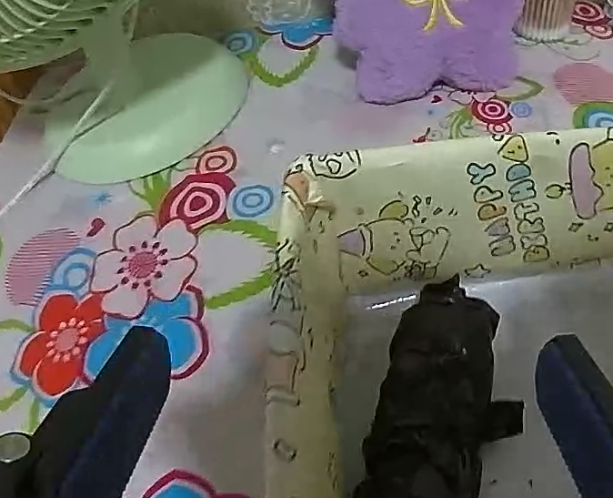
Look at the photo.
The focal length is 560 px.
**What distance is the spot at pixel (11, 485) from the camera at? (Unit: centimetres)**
7.0

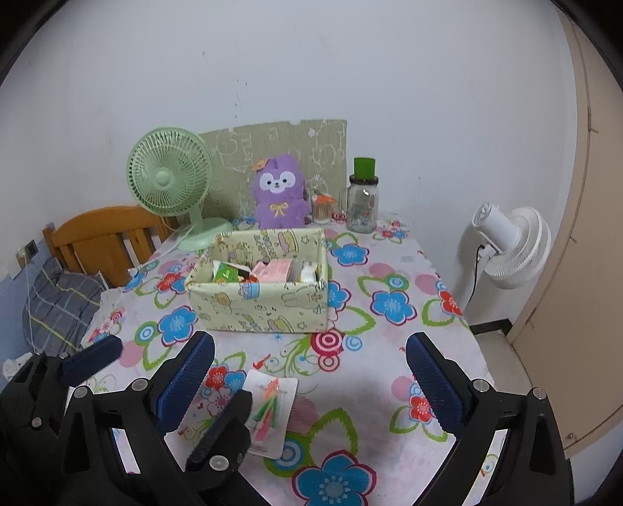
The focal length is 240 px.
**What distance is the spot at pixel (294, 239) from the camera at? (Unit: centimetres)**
42.4

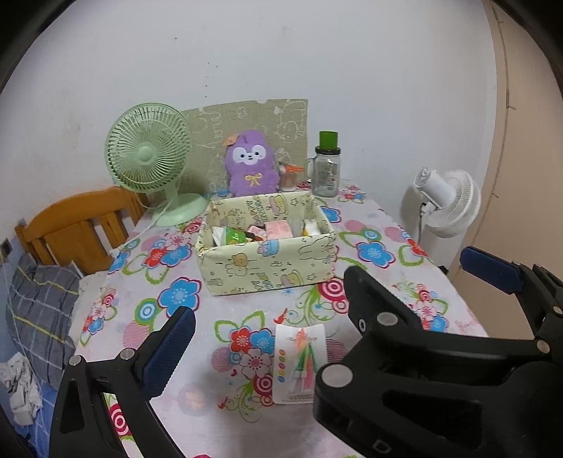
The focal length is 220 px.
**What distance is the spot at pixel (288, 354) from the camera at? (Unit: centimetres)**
25.3

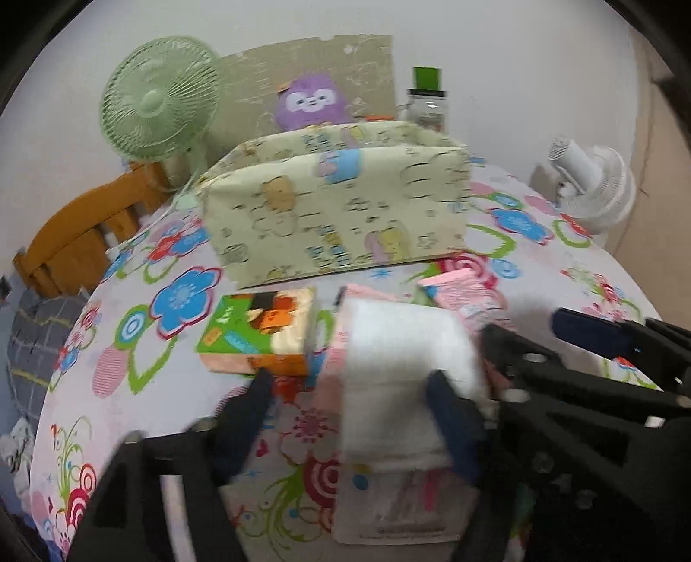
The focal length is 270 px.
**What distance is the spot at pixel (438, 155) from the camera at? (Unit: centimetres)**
14.9

